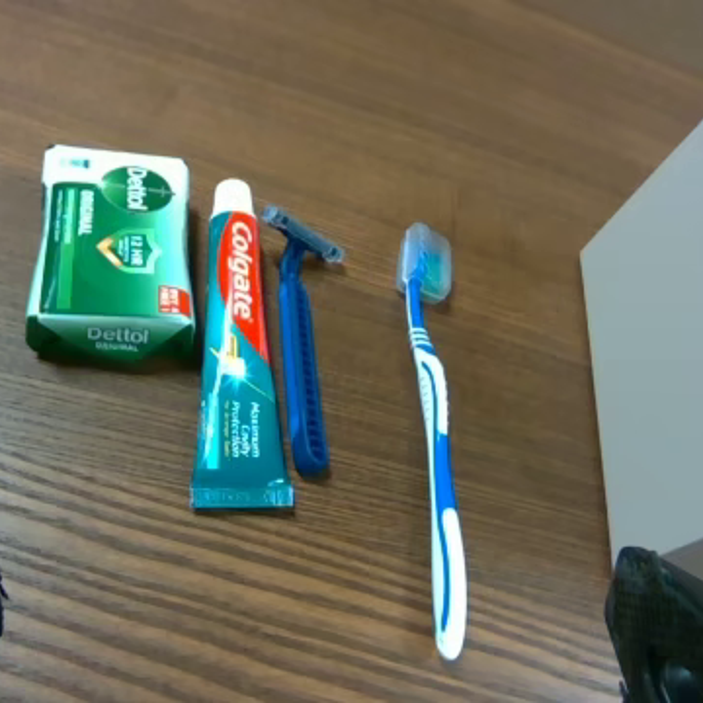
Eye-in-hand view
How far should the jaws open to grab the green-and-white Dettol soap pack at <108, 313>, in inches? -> 2.0 in
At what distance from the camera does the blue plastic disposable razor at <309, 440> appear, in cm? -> 22.9 cm
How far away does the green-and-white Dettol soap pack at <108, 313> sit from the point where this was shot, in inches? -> 8.4 in
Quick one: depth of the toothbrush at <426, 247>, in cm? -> 29.8 cm
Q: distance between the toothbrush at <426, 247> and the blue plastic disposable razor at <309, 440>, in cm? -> 12.0 cm
